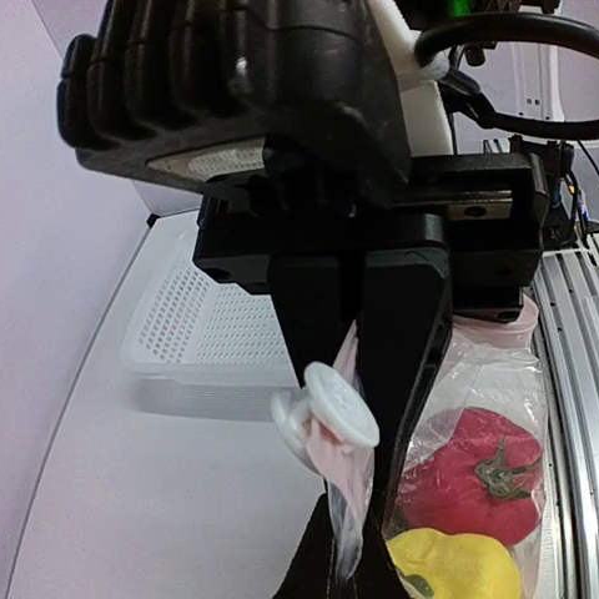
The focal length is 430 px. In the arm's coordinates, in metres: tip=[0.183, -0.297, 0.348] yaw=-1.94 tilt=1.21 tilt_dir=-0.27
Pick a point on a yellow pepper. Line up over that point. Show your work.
Yellow pepper: pixel (442, 567)
Where the gripper would land: (341, 511)
Gap right in the picture ≈ 0.021 m
Gap up in the picture ≈ -0.007 m
Picture right, in the arm's axes = (cos(yaw), sin(yaw)) = (cos(-1.94), sin(-1.94)) = (-0.361, -0.933)
Picture up, in the arm's axes = (-sin(yaw), cos(yaw)) = (0.933, -0.361)
Move = gap right × picture right + gap up × picture up = 0.021 × (-0.361, -0.933) + (-0.007) × (0.933, -0.361) = (-0.014, -0.017) m
New position = tip + move = (0.183, -0.297) + (-0.014, -0.017) = (0.169, -0.314) m
Distance to move = √((-0.014)² + (-0.017)²) = 0.022 m
Lined up before moving (within 0.02 m)? 0.022 ≥ 0.02, so no
